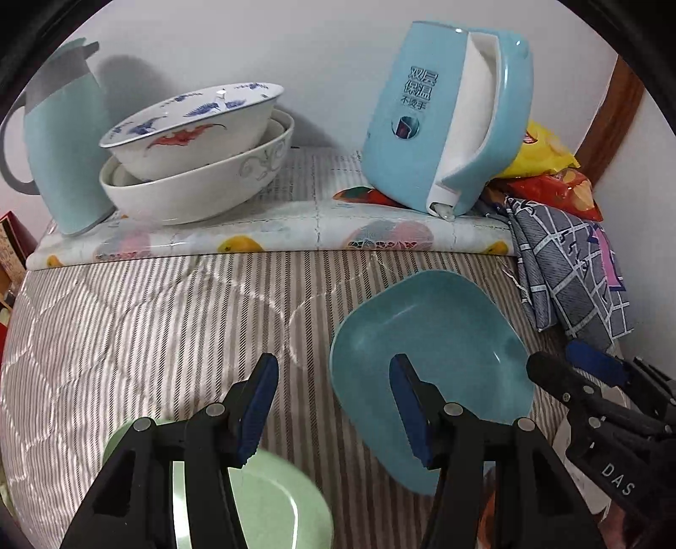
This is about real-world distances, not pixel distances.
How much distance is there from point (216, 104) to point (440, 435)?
35.6cm

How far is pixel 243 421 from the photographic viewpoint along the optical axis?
7.2cm

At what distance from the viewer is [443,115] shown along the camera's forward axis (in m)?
0.16

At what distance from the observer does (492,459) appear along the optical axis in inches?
2.41

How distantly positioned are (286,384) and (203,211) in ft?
0.47

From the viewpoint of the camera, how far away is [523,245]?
20.8 cm

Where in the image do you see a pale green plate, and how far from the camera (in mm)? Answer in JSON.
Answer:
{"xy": [275, 498], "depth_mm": 99}

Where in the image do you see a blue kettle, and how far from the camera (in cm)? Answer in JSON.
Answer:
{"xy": [444, 127], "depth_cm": 17.0}

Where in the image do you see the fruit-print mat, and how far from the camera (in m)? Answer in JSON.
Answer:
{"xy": [275, 228], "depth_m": 0.198}

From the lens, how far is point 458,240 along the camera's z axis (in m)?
0.22

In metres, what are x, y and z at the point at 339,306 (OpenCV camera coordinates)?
(0.004, 0.010, 0.196)

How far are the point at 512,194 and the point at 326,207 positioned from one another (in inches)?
10.56

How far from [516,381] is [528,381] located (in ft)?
0.04

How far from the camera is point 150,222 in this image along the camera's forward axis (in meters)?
0.18

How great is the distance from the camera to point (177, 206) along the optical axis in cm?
16.0

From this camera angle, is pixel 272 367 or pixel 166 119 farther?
pixel 166 119

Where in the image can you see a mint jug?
(64, 139)

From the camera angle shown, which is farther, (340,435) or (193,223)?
(193,223)

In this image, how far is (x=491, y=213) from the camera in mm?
261

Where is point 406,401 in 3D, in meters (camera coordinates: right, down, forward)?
(0.028, 0.042, 0.092)

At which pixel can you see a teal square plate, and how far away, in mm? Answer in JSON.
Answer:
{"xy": [440, 338], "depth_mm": 184}

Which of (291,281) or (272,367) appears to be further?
(291,281)
